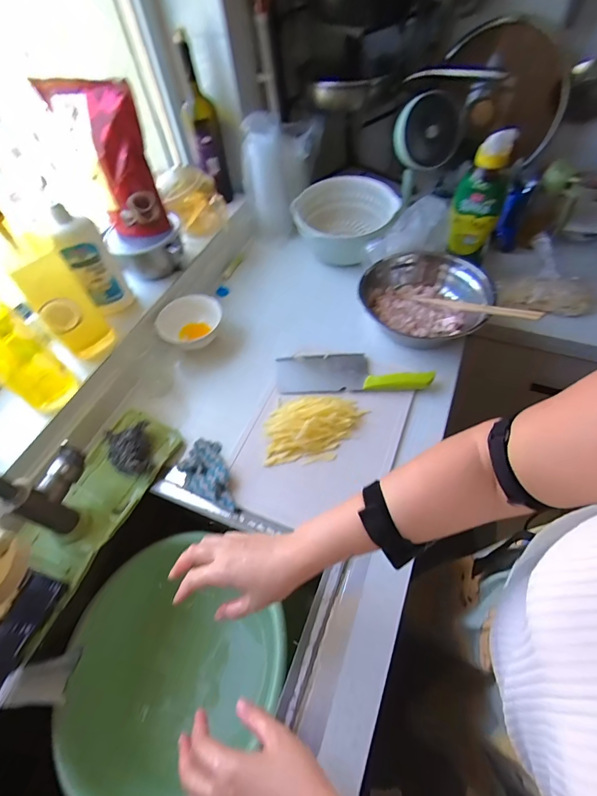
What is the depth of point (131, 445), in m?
0.592
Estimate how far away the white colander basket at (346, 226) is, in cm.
88.8
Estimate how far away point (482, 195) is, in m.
0.711
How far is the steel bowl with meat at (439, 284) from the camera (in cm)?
75.9
